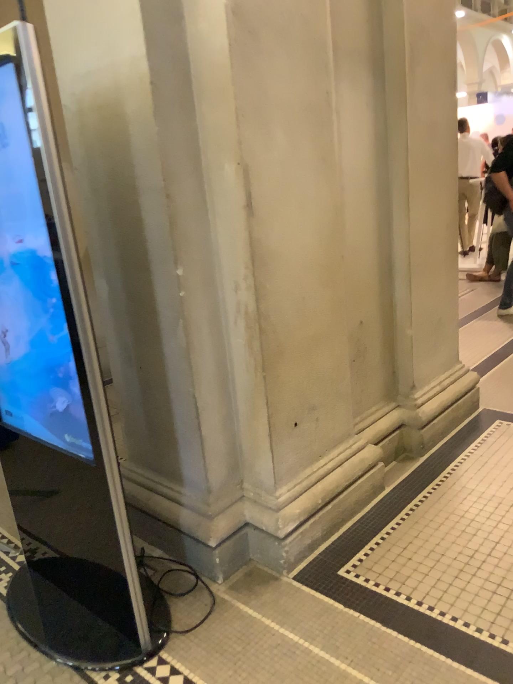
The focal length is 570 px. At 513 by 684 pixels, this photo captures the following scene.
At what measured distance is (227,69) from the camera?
174 centimetres

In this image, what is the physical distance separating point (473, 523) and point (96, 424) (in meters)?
1.56

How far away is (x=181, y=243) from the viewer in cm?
192

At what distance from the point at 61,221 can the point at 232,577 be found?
1.42 metres

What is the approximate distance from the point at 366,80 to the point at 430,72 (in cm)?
43

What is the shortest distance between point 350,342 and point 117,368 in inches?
39.0

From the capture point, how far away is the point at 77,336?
151 centimetres

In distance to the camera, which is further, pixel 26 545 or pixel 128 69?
pixel 26 545

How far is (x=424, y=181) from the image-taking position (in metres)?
2.74

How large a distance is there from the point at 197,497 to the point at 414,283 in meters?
1.49

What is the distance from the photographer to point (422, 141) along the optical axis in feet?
8.84

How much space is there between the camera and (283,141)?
196cm

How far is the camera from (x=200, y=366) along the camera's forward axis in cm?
204

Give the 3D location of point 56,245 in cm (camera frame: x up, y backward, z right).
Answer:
(25, -148, -53)

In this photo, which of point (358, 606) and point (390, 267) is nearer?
point (358, 606)

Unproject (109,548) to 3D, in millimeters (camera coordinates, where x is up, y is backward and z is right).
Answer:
(-869, -2367, -619)

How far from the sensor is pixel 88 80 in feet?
6.34

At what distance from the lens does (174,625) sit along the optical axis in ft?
6.22

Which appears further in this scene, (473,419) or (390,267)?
(473,419)

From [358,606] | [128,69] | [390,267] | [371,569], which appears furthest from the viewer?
[390,267]

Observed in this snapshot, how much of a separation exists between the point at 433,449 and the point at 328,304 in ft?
3.54

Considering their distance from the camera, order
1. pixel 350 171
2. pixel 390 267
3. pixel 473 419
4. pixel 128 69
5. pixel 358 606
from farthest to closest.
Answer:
pixel 473 419 > pixel 390 267 > pixel 350 171 > pixel 358 606 > pixel 128 69

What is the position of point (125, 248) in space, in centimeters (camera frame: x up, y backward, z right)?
(33, -206, -48)
